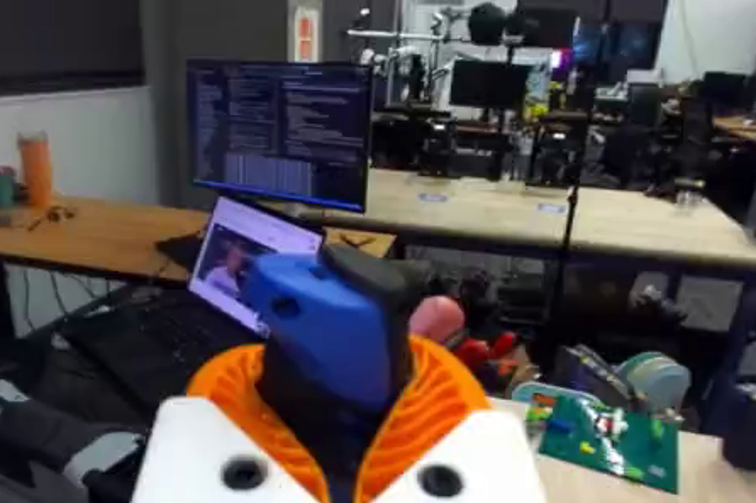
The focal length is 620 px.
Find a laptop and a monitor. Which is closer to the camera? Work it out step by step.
Laptop: at (146, 341), depth ≈ 102.2 cm
Monitor: at (278, 116), depth ≈ 161.7 cm
Compare the depths: 102.2 < 161.7
Answer: laptop
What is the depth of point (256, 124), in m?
1.67
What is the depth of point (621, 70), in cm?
565.8
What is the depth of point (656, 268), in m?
1.96
